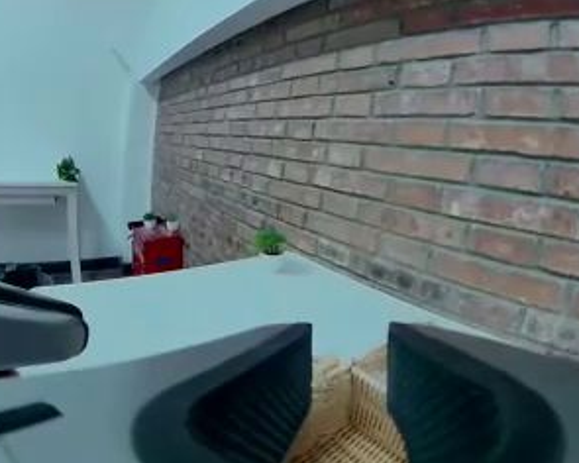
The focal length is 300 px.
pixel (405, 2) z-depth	45 centimeters.
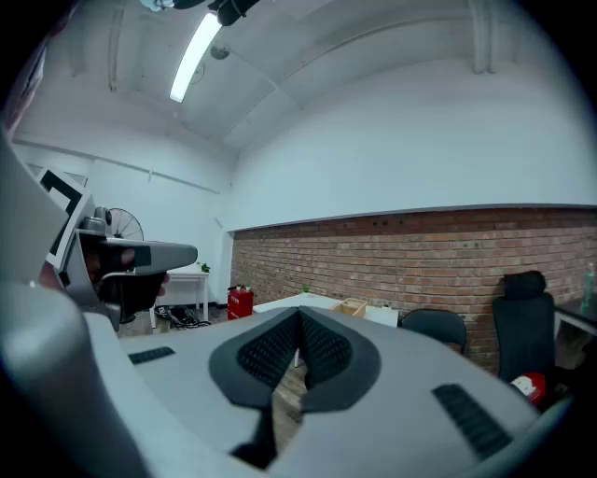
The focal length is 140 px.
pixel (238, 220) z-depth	204 centimeters.
